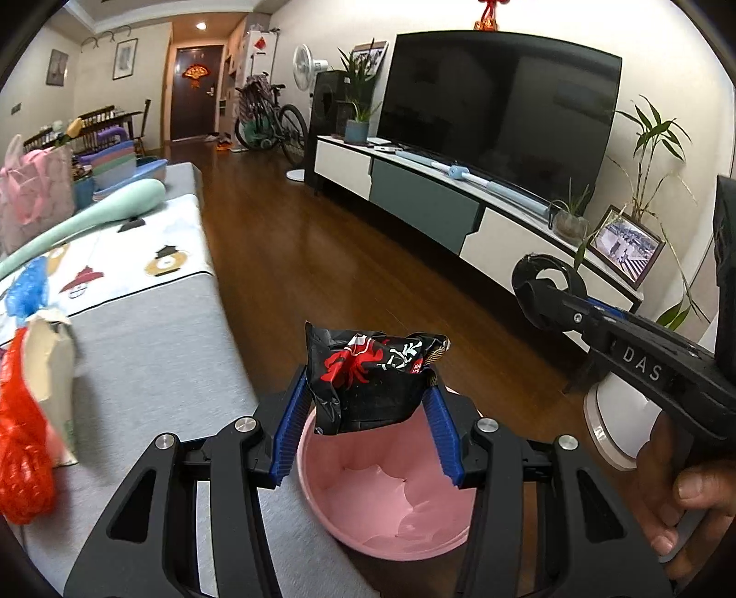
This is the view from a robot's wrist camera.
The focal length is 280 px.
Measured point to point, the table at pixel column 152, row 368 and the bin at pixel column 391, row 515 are 49.7 cm apart.
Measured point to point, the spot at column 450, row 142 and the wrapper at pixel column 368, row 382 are 120.7 cm apart.
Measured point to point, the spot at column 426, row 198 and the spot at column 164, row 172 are 88.1 cm apart.
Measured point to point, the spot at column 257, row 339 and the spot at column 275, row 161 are 246.9 cm apart.
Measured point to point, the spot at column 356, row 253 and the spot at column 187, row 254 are 97.8 cm apart.
